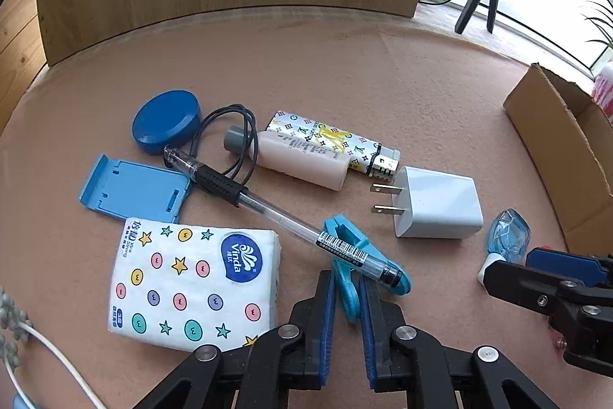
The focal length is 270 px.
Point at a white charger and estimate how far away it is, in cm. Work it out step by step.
Pixel: (431, 203)
Opposite edges: (425, 237), (427, 169)
Span in the image = √((427 − 425)² + (237 − 169)²) = 68 px
Actual span ≈ 3.6 cm
Distance from the camera = focal length × actual span ÷ span in the image = 270 × 3.6 ÷ 68 = 14.3 cm
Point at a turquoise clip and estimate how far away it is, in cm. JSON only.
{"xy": [339, 227], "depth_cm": 13.0}
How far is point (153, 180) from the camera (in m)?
0.123
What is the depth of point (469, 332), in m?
0.128
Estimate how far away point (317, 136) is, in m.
0.151
